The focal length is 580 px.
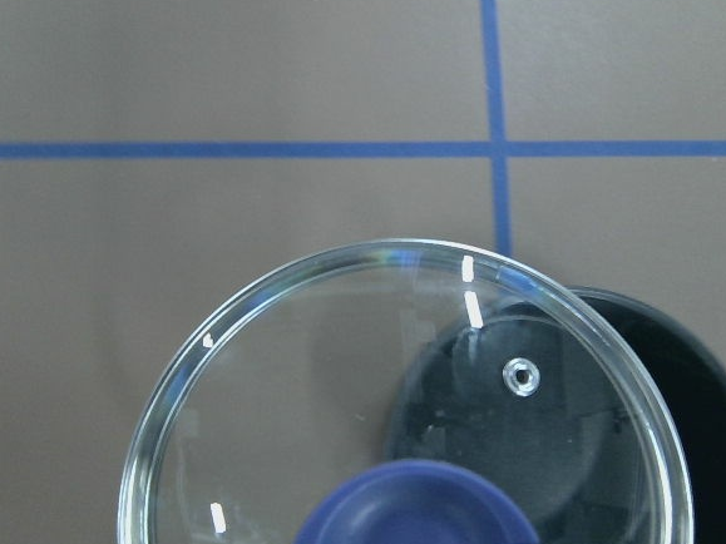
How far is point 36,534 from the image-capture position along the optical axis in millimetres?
341

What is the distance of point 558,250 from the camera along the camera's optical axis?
354 mm

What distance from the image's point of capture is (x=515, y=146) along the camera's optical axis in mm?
359

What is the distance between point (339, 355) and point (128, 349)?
0.130m

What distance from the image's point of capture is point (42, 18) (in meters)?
0.365

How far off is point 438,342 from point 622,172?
0.168 meters

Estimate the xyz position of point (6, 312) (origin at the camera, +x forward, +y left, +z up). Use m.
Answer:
(0.352, 0.213, -0.024)

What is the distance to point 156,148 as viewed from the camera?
1.179 ft

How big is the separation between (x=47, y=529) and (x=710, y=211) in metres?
0.441

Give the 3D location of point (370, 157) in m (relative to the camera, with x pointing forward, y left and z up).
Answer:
(0.359, -0.005, 0.071)

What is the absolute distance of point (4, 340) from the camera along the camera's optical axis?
350 mm

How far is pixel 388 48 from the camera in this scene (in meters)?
0.363

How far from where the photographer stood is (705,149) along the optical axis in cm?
35.9

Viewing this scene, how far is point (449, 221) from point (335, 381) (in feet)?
0.392

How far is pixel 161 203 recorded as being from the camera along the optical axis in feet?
1.170

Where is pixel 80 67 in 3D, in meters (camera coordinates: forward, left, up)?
(0.363, 0.176, 0.128)

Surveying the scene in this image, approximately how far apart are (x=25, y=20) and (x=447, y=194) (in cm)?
28.6

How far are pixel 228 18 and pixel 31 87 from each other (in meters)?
0.129
